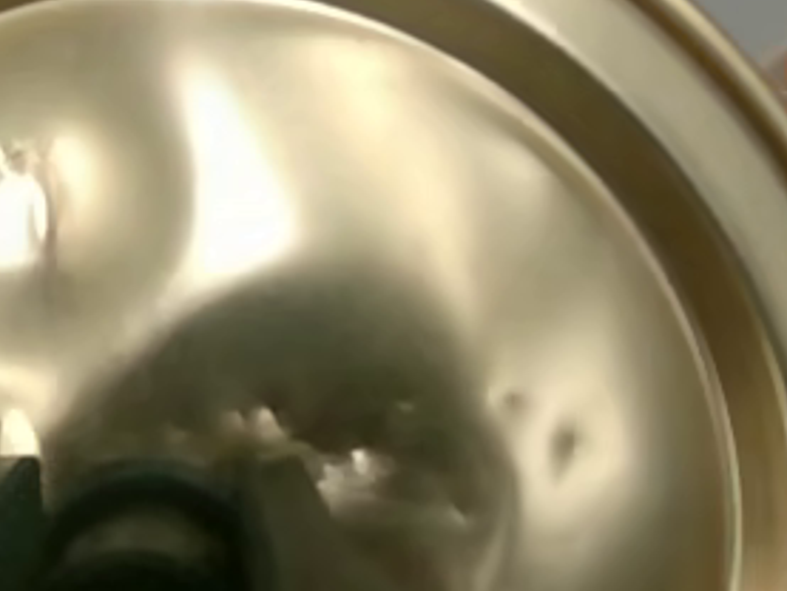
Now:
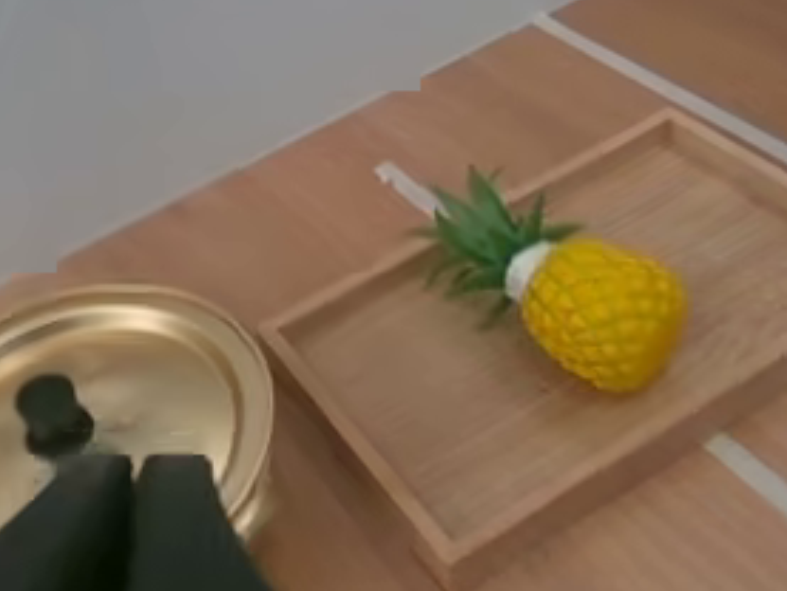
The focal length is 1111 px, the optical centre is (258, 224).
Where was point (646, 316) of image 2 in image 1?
out of view
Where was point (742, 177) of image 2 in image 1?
out of view
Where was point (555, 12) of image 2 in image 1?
out of view
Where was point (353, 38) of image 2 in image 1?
[730, 29]
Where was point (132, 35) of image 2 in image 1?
hidden
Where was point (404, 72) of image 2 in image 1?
[785, 41]
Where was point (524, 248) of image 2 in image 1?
out of view
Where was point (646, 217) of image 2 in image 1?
out of view
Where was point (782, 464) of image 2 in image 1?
out of view
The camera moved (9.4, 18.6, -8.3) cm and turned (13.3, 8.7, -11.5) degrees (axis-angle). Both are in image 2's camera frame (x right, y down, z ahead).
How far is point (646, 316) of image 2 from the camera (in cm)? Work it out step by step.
In image 1: out of view, so can't triangulate
Depth: about 44.0 cm
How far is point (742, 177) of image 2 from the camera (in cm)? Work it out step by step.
In image 1: out of view, so can't triangulate
Depth: about 55.3 cm
